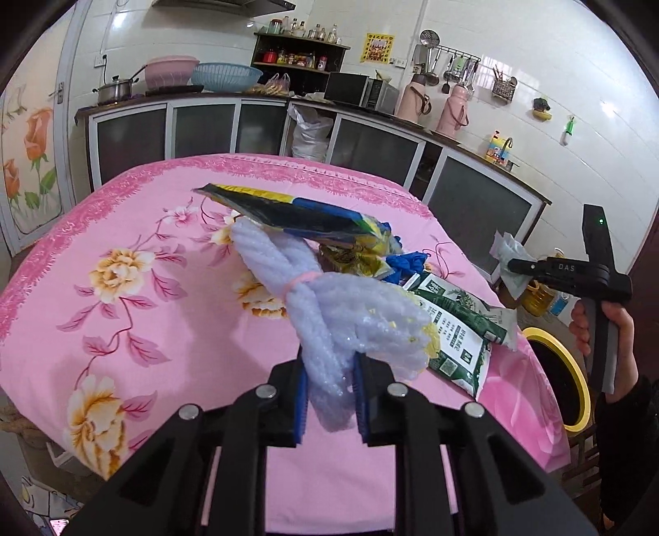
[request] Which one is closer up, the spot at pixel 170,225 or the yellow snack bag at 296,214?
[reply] the yellow snack bag at 296,214
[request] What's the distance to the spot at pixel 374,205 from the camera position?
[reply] approximately 21.8 inches
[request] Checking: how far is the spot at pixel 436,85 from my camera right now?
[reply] approximately 52.6 inches
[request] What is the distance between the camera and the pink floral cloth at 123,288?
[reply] approximately 8.3 inches
